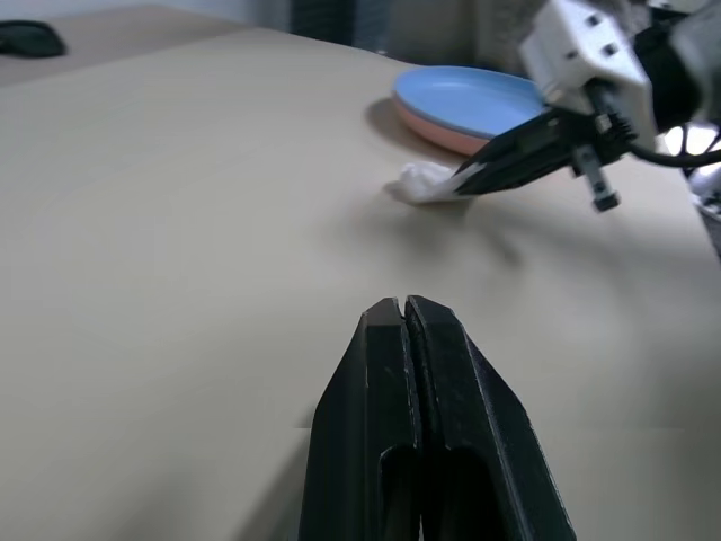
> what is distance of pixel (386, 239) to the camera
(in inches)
10.7 in
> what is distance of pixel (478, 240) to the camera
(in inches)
11.1 in
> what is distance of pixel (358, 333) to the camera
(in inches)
3.1 in
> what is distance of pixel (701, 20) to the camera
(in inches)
8.6 in
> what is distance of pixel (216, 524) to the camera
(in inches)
5.4 in
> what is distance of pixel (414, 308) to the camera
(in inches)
3.3 in
